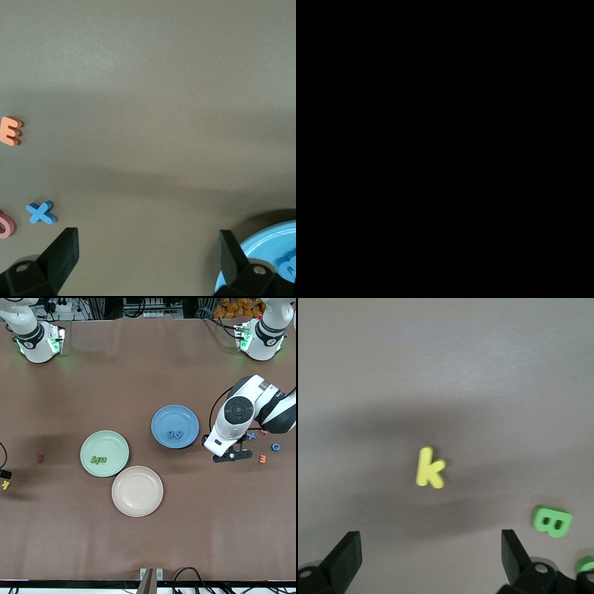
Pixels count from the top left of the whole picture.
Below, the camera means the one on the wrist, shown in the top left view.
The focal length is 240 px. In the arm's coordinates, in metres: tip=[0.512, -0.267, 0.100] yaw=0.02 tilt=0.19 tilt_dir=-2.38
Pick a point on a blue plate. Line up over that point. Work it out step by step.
Blue plate: at (272, 238)
Spot straight below the gripper: (168, 185)
Offset right in the image ~ 0.113 m
Offset up in the image ~ -0.054 m
Image right, in the arm's axes = (cos(yaw), sin(yaw)) = (cos(0.02), sin(0.02)) = (1.000, 0.020)
Image up, in the arm's axes = (-sin(yaw), cos(yaw)) = (-0.020, 1.000)
Move = offset right * image right + offset up * image up = 0.113 * (1.000, 0.020) + (-0.054) * (-0.020, 1.000) = (0.114, -0.052) m
Goal = tip + move = (0.512, -0.267) + (0.114, -0.052) = (0.626, -0.319) m
Length of the move = sqrt(0.114**2 + (-0.052)**2) = 0.125 m
Lined up before moving (within 0.02 m)? 0.125 >= 0.02, so no
